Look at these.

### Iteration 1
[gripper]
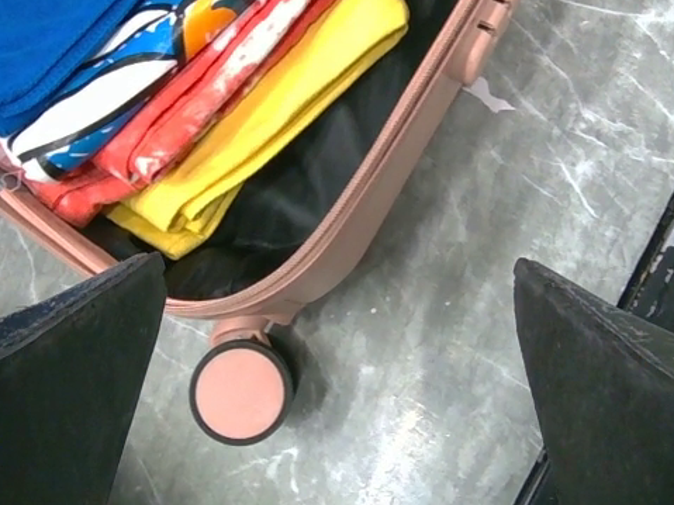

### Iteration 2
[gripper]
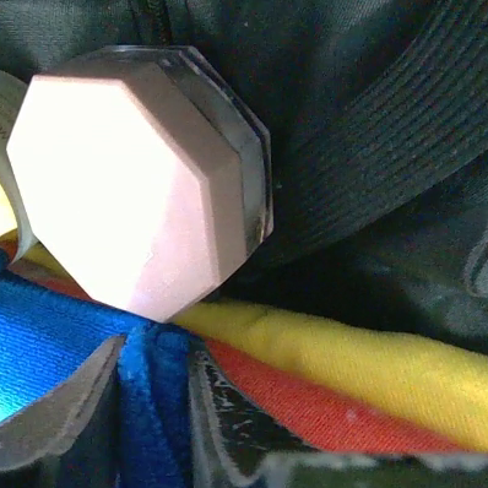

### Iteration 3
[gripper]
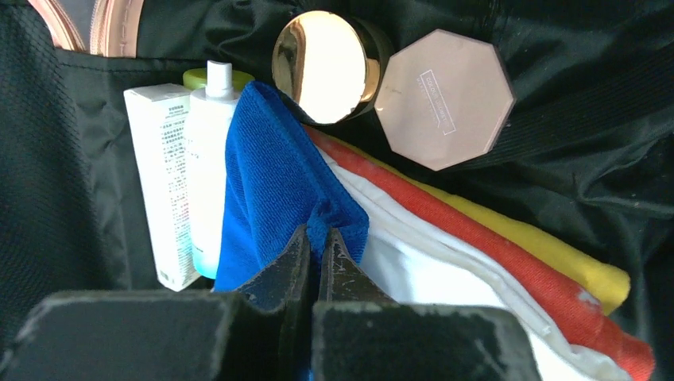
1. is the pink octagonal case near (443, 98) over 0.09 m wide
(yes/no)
no
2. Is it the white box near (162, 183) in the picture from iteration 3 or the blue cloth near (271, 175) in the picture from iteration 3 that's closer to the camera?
the blue cloth
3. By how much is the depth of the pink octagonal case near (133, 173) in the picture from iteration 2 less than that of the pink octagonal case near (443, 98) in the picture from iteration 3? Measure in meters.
0.052 m
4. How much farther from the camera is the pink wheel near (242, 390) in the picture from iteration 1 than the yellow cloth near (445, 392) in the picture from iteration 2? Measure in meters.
0.179 m
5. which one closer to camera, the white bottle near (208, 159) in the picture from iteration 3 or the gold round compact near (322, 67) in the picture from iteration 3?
the gold round compact
